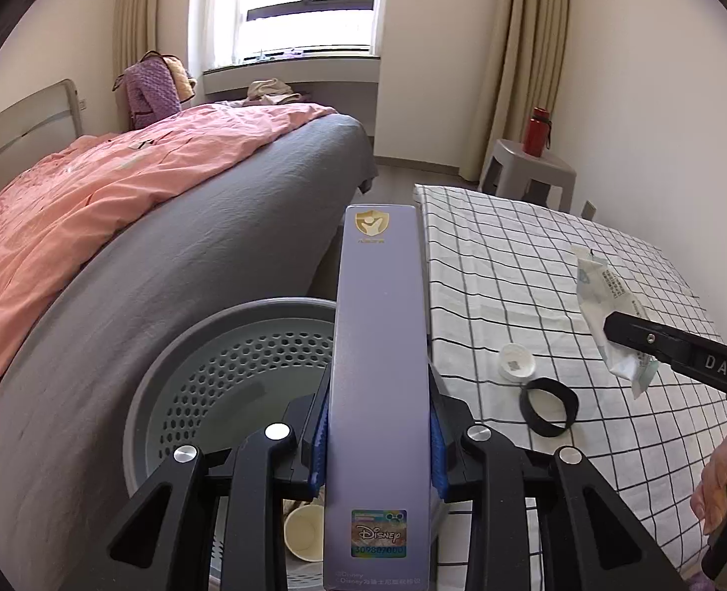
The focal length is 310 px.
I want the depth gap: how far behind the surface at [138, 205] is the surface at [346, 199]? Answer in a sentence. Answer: The surface at [346, 199] is 58.2cm farther back.
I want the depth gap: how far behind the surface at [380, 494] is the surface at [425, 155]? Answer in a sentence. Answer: The surface at [425, 155] is 176.4cm farther back.
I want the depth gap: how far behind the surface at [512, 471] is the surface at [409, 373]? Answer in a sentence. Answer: The surface at [409, 373] is 3.5cm farther back.
